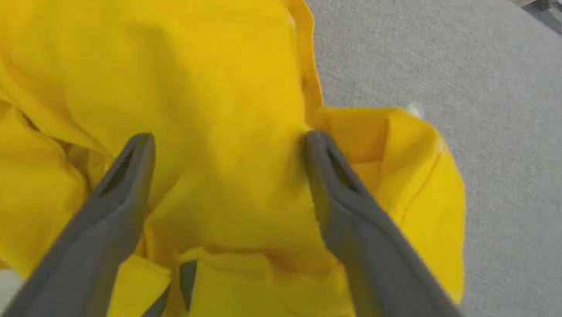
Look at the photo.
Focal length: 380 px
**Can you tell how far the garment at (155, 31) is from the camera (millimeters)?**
107

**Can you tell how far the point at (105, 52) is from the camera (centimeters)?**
11.0

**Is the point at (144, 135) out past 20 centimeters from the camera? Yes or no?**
No

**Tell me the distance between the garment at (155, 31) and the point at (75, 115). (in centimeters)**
4.2

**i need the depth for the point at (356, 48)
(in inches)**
9.1

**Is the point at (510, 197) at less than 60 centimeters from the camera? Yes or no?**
Yes

